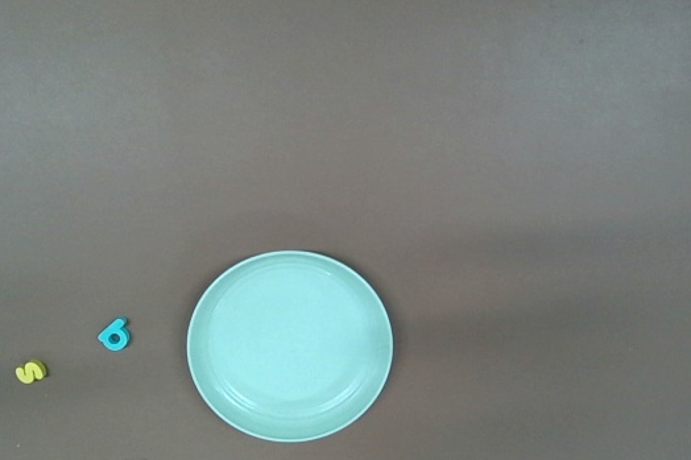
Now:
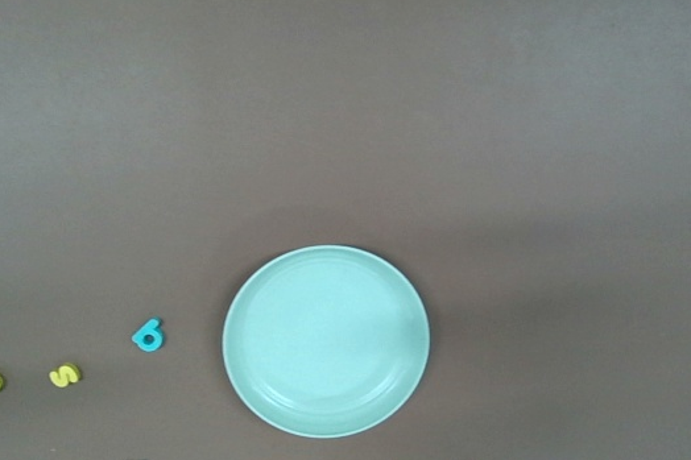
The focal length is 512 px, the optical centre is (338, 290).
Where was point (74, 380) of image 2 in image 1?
[40, 377]
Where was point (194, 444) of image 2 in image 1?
[159, 444]
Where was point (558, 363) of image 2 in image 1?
[524, 374]
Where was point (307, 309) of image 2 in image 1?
[273, 313]
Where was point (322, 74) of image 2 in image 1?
[291, 81]
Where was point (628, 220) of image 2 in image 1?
[595, 234]
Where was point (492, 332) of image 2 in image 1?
[458, 342]
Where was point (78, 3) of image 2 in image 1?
[49, 4]
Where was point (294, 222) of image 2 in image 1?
[261, 226]
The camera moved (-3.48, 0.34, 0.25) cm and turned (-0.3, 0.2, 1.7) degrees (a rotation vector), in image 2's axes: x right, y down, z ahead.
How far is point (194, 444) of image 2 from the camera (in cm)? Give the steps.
Same point in image 1: (159, 444)
Lens distortion: small
Without the rotation = (159, 444) rotated by (0.3, -0.2, -1.7) degrees = (162, 447)
Disparity in x = 162 - 194 = -32 px
Pixels from centre = 162 - 338 = -176 px
Depth = (focal length × move right - pixels from centre × move ahead) / disparity = (512 × (-3.48) - (-176) × 0.25) / (-32) = (-1781.76 - (-44)) / (-32) = -1737.76 / (-32) = 54.3 cm
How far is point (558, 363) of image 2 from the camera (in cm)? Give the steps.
Same point in image 1: (524, 374)
Lens distortion: small
Without the rotation = (524, 374) rotated by (0.3, -0.2, -1.7) degrees = (524, 366)
Disparity in x = 524 - 558 = -34 px
Pixels from centre = 524 - 338 = 186 px
Depth = (focal length × move right - pixels from centre × move ahead) / disparity = (512 × (-3.48) - 186 × 0.25) / (-34) = (-1781.76 - 46.5) / (-34) = -1828.26 / (-34) = 53.8 cm
